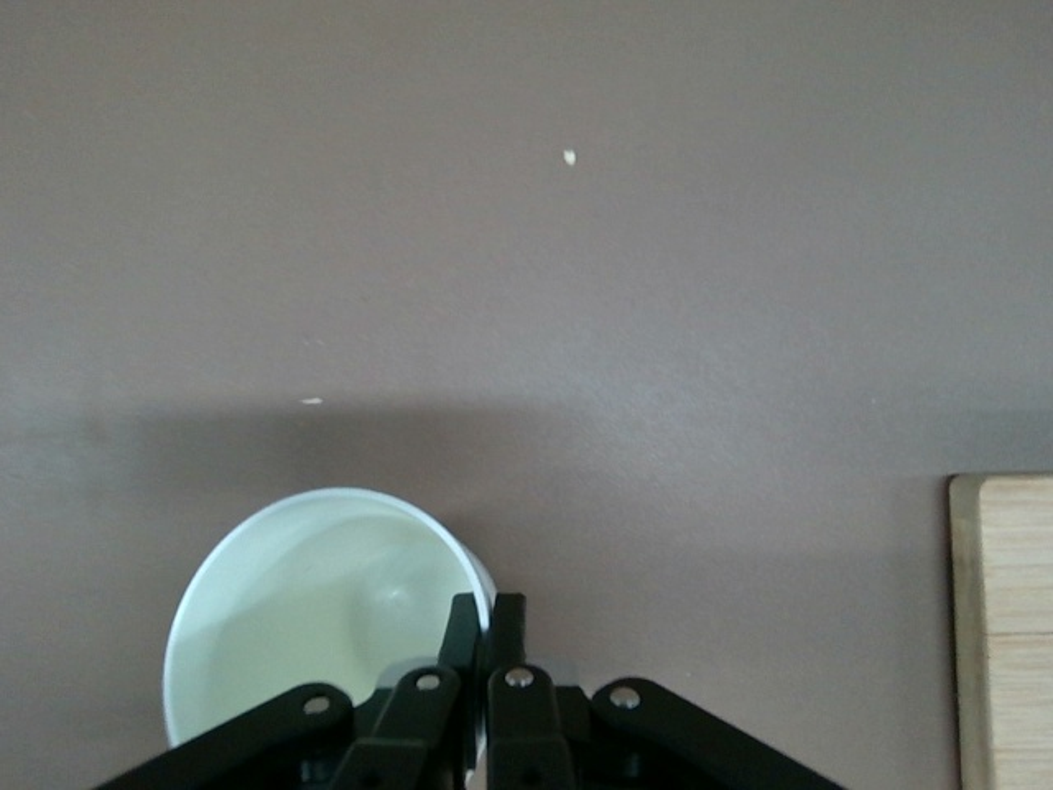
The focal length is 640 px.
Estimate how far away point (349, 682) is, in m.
0.206
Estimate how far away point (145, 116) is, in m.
0.226
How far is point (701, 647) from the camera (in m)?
0.224
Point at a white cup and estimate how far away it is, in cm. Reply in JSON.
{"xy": [331, 588], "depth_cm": 20.4}
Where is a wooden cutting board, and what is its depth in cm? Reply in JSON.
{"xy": [999, 514], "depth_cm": 21.4}
